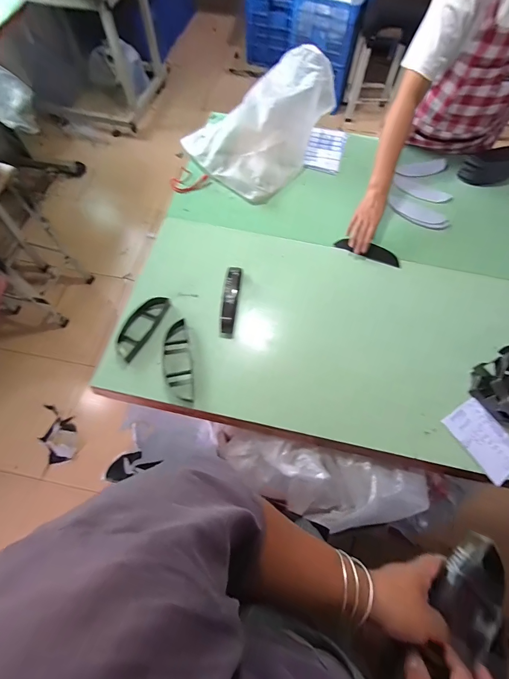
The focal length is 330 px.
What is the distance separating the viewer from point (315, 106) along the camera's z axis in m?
0.937

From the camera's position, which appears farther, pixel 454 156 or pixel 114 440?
pixel 114 440

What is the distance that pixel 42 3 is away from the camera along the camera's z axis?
180.6cm

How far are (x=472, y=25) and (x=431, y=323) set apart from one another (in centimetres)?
67.1

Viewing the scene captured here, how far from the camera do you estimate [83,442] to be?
1.398 meters

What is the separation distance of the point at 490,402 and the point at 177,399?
0.676 metres

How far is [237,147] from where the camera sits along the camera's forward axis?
39.18 inches

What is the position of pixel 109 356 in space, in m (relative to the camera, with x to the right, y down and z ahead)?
(-0.335, 0.040, 0.767)

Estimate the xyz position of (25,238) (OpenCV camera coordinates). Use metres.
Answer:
(-1.097, -0.483, 1.595)

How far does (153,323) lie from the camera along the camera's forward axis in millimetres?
815

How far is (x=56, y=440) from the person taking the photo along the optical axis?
1.398 meters

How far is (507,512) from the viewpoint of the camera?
133.5 centimetres

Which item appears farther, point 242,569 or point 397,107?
point 397,107

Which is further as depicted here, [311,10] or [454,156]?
[311,10]

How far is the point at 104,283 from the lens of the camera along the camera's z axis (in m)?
1.798

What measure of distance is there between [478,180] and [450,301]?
1.504ft

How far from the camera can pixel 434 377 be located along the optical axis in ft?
2.561

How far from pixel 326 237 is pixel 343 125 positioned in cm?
177.9

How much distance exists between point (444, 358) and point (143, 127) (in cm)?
249.5

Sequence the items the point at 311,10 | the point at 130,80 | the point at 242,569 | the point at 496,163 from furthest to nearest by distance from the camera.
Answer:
1. the point at 130,80
2. the point at 311,10
3. the point at 496,163
4. the point at 242,569

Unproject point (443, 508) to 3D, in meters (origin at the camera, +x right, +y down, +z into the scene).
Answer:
(0.439, 0.391, 0.770)

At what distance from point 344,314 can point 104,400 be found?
1.108 m

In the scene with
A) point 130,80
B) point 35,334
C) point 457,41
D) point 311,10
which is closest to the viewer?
point 457,41
